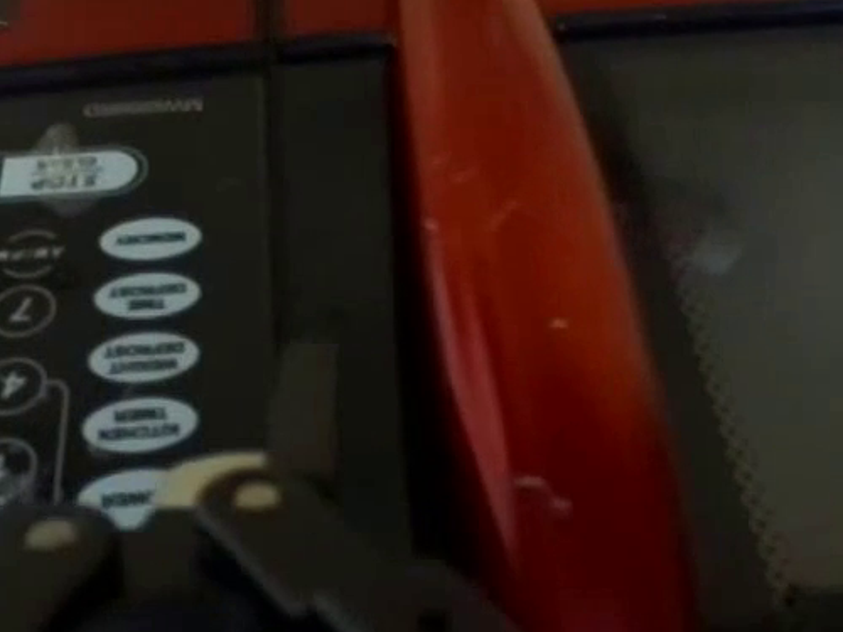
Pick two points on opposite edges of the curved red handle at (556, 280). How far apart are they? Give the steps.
Physical size ≈ 2.6 cm
Endpoints: (426, 306), (627, 267)
Size in pixels = √((627 − 426)² + (306 − 267)²) = 205 px
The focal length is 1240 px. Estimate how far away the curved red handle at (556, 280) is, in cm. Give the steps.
Depth = focal length × physical size / size in pixels = 1240 × 2.6 / 205 = 15.7 cm
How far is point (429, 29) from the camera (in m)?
0.194
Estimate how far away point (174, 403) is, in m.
0.192
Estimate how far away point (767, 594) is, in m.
0.176
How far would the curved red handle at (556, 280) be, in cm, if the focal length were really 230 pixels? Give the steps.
Depth = focal length × physical size / size in pixels = 230 × 2.6 / 205 = 2.9 cm
